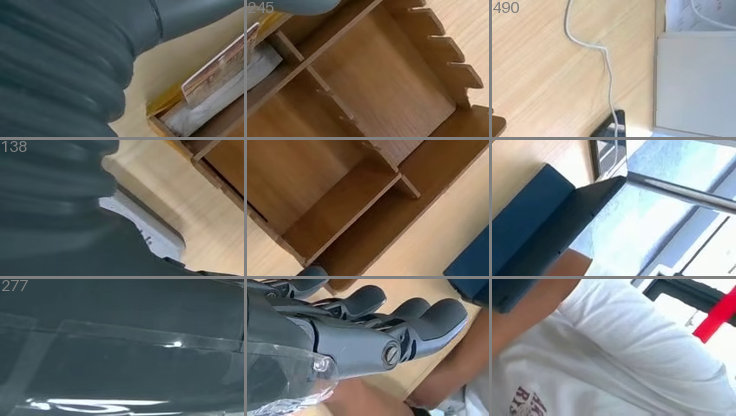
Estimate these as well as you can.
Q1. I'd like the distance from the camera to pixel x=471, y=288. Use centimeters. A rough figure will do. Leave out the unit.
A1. 55

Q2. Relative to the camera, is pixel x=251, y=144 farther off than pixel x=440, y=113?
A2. No.

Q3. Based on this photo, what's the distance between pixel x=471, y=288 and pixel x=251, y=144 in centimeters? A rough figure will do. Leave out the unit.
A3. 39

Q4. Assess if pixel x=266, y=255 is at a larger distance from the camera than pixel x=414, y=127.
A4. Yes.

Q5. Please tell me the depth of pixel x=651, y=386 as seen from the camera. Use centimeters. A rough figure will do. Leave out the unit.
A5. 59

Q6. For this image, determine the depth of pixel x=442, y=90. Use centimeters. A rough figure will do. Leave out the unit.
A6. 34

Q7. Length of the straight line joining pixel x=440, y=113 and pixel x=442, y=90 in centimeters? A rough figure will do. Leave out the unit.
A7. 2

